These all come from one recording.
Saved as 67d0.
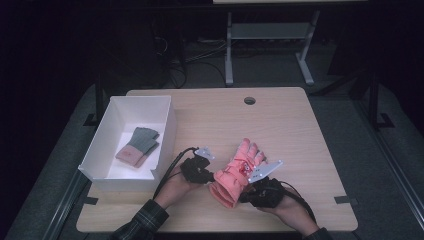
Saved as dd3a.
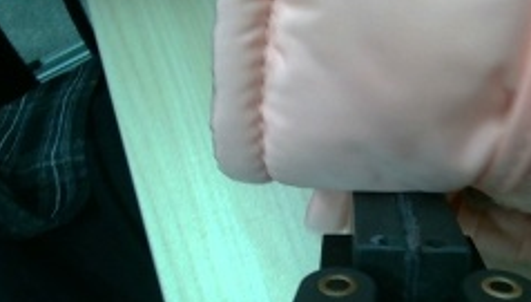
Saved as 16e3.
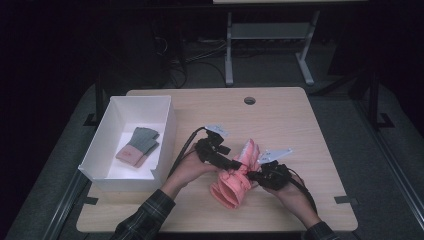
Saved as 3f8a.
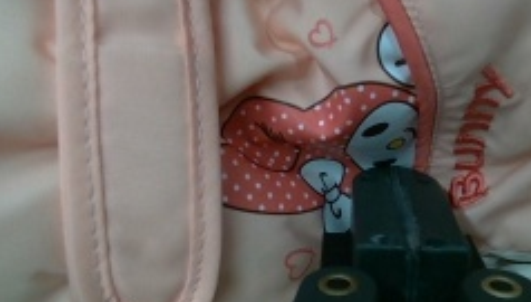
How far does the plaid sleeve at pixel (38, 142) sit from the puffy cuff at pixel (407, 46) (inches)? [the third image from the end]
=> It's about 10.0 in.
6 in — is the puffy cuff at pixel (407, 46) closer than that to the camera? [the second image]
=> Yep.
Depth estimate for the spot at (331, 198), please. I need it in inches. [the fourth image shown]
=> It's 3.5 in away.
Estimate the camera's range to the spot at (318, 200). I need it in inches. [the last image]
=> Its depth is about 3.5 in.
